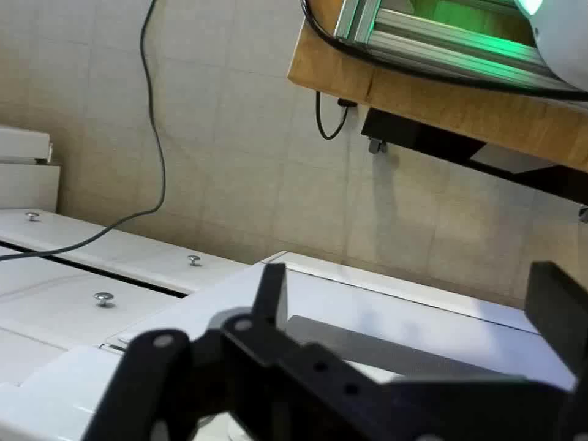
[request] Please report the distance between the lens and pixel (33, 58). Measure in meters.
[reply] 1.53
[request] So how far away from us is pixel (272, 93) in this picture, in meters?
[reply] 1.30
[request] Taking pixel (441, 77) as the reference, how far behind it is pixel (54, 141) in depth, in meters?
[reply] 1.05
